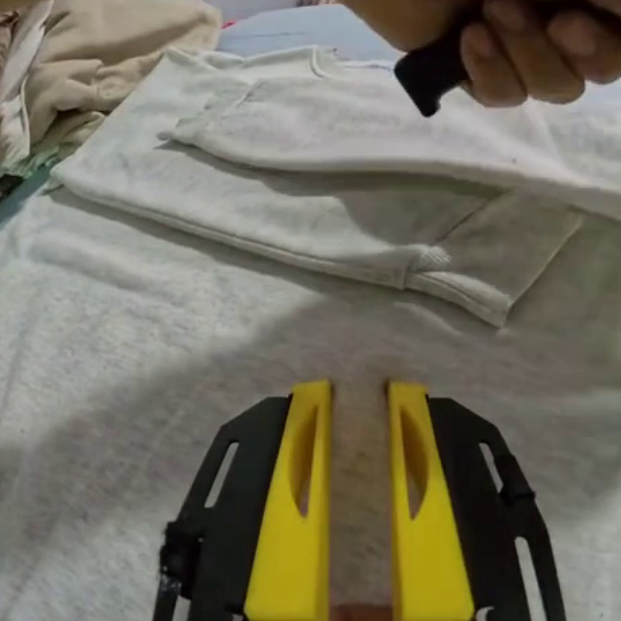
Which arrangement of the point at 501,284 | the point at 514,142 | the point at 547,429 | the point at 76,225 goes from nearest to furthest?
1. the point at 547,429
2. the point at 501,284
3. the point at 514,142
4. the point at 76,225

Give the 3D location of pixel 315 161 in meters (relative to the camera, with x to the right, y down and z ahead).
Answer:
(0.002, -0.132, 0.328)

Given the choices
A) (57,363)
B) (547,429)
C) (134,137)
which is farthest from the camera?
(134,137)

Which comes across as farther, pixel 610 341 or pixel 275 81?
pixel 275 81

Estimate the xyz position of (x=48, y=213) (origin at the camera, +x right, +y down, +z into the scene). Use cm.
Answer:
(-32.8, -13.7, 41.8)

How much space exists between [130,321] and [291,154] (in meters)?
0.20

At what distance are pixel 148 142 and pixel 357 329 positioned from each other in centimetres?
37.6

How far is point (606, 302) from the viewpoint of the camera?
208 mm

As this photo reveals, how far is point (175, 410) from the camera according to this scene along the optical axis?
21.8cm

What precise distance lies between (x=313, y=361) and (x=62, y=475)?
0.600 feet

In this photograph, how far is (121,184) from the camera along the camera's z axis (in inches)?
15.05

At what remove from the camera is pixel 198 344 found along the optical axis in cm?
24.3

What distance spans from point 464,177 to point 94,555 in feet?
1.20

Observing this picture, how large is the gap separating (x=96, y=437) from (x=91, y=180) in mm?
319

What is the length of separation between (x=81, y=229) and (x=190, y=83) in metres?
0.28

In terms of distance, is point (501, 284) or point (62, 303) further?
point (62, 303)

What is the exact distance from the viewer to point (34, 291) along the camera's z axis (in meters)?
0.33

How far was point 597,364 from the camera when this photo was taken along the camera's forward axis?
0.18 m

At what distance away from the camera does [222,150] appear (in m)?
0.37

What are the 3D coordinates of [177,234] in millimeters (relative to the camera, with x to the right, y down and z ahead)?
(-113, -67, 318)

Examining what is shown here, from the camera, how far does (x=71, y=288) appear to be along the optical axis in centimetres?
31.2

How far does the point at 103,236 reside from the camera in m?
0.35
